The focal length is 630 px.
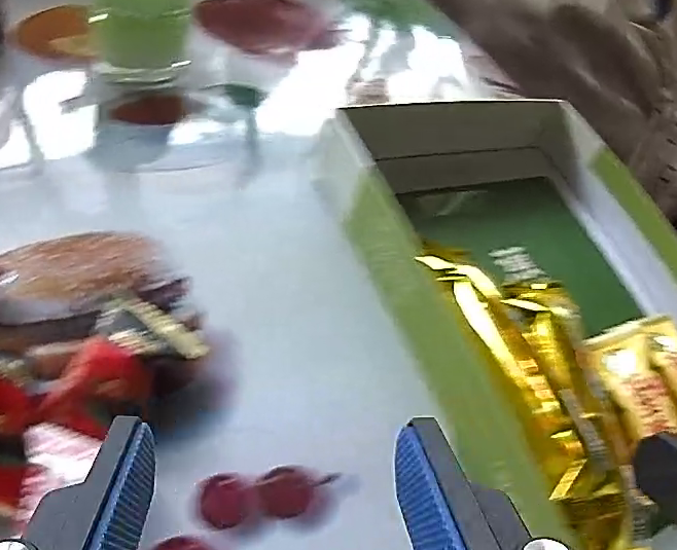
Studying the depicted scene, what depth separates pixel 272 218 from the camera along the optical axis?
274mm

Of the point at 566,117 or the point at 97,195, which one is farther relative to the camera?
the point at 566,117

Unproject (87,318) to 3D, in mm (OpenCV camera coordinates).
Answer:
(-91, 16, 219)

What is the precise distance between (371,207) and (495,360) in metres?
0.078

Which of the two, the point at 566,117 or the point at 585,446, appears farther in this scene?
the point at 566,117

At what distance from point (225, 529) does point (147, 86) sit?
0.755ft

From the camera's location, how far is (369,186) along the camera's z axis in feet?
0.827

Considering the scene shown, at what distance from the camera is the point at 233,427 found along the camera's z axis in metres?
0.208

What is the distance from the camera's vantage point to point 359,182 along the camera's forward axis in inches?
10.22

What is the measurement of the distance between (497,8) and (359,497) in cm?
57.6

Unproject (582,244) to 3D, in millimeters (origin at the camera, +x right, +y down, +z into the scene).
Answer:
(127, -16, 312)

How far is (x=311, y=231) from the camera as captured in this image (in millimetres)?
274

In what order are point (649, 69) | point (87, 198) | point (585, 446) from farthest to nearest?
1. point (649, 69)
2. point (87, 198)
3. point (585, 446)

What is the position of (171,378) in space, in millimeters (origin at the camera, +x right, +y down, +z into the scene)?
(-57, 36, 209)

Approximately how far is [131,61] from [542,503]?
0.904 feet

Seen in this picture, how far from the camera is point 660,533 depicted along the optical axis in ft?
0.714

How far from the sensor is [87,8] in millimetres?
355

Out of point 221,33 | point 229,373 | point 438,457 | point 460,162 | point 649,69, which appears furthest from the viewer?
point 649,69

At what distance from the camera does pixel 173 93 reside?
31.5 centimetres

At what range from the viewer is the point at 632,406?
230mm

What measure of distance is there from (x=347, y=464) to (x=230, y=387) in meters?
0.049

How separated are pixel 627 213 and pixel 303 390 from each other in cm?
19.7

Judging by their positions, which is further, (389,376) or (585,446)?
(389,376)
